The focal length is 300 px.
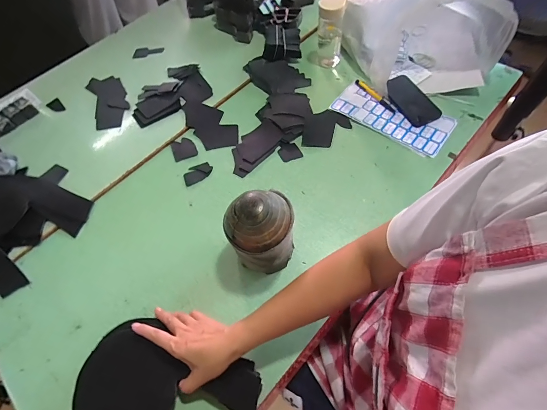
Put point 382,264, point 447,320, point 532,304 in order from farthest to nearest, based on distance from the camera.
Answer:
point 382,264 > point 447,320 > point 532,304

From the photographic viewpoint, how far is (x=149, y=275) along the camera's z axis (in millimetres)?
565

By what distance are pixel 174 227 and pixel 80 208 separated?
21.8cm

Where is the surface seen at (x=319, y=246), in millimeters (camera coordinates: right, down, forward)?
(85, 78, 568)

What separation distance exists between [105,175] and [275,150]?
396 mm

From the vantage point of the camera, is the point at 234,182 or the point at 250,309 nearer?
the point at 250,309

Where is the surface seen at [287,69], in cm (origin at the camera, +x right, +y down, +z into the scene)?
(3.7, -35.5, 79.5)

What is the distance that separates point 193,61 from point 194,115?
0.23m

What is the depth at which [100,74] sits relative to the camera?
2.811ft

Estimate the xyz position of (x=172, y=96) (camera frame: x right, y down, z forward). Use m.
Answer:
(-0.263, -0.282, 0.787)

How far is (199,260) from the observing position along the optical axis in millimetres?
569

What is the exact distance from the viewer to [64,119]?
0.81 meters

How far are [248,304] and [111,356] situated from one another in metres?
0.22

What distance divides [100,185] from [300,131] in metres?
0.47

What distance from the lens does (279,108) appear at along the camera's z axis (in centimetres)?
72.4

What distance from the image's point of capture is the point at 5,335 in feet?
1.76

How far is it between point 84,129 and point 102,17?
0.83m

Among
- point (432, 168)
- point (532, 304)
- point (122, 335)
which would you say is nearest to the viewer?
point (532, 304)

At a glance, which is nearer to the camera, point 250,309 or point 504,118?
point 250,309

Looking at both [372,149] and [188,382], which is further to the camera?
[372,149]

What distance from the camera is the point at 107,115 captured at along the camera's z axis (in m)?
0.78

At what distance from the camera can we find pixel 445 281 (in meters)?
0.25

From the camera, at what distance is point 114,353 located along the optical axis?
0.47 meters
